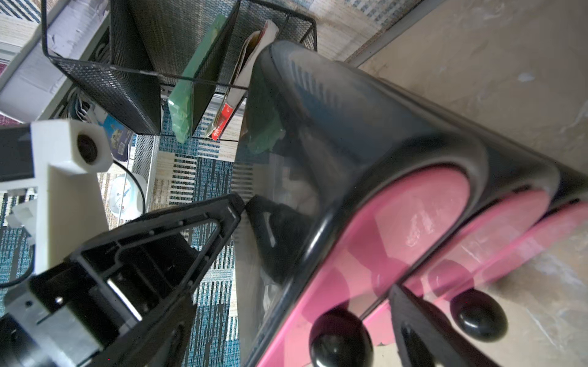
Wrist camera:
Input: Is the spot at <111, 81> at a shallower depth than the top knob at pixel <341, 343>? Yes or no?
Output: No
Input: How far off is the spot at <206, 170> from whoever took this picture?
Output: 65.3 centimeters
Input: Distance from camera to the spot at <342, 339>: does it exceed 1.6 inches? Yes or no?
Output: Yes
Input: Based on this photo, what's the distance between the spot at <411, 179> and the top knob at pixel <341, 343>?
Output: 7.8 centimeters
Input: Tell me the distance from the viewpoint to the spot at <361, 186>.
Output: 6.3 centimeters
